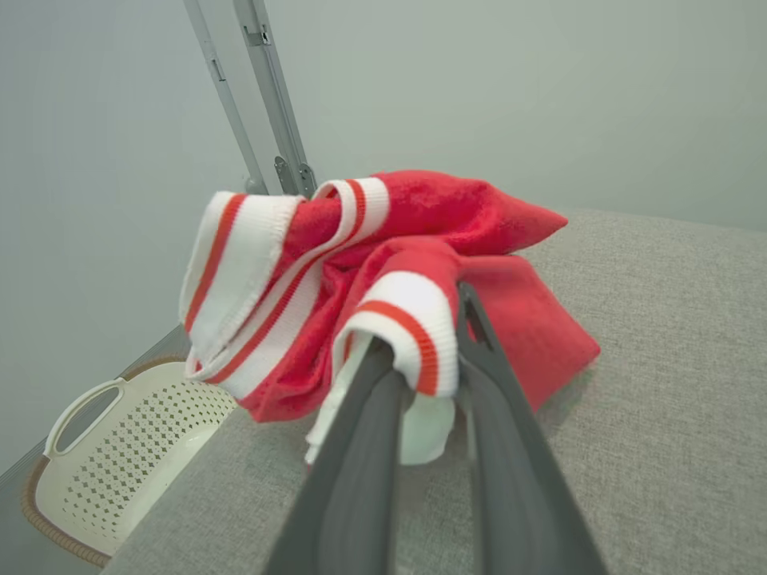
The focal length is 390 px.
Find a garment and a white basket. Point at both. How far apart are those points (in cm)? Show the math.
Garment: pixel (328, 272), depth ≈ 14.0 cm
White basket: pixel (97, 481), depth ≈ 49.9 cm
Difference in the image plane ≈ 48.2 cm
Depth difference = 49.9 - 14.0 = 35.9 cm
Total distance = √(difference in the image plane² + depth difference²) = √(48.2² + 35.9²) = 60.1 cm
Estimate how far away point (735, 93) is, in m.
0.476
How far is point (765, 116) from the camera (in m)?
0.475
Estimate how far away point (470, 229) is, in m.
0.152
